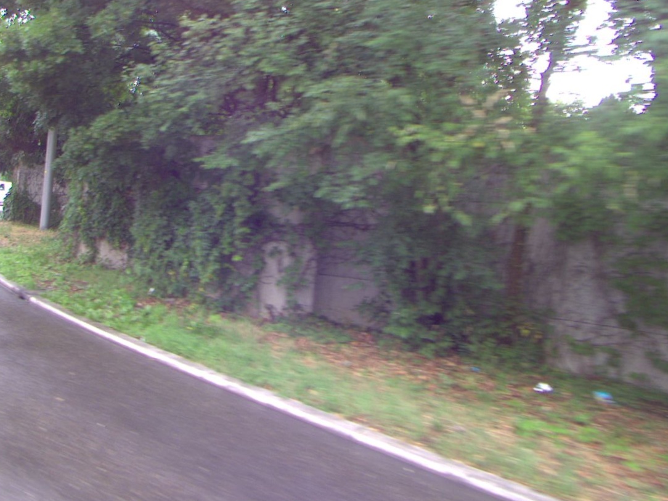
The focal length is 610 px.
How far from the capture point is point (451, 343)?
897 centimetres

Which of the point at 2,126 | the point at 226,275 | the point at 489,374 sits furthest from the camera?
the point at 2,126

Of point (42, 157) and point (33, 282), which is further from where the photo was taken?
point (42, 157)

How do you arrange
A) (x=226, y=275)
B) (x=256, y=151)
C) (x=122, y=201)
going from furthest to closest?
(x=122, y=201) > (x=226, y=275) > (x=256, y=151)

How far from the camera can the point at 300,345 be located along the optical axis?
27.1 ft

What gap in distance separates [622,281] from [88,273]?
950 cm

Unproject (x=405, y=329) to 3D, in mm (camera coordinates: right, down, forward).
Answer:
(936, 1036, 8532)

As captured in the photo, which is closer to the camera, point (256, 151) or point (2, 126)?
point (256, 151)

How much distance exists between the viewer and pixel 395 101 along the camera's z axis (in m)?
5.87

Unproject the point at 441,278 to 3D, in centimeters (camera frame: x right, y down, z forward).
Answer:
(143, 36, 863)

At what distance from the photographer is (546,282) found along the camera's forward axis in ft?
29.9

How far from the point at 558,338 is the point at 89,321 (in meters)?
6.60

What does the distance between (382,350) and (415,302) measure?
3.58 ft

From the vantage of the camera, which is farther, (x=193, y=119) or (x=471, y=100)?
(x=193, y=119)

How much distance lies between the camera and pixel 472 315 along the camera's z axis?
883 cm

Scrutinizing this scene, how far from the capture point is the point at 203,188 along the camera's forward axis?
34.6 feet

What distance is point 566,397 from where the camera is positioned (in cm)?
730

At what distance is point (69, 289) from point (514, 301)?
24.8 feet

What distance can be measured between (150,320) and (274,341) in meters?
1.86

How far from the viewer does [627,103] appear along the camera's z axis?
4.96 meters

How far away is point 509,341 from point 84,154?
24.2 feet

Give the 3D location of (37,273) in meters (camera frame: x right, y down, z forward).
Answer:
(-6.42, 0.48, 12.41)

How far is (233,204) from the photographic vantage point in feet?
32.2
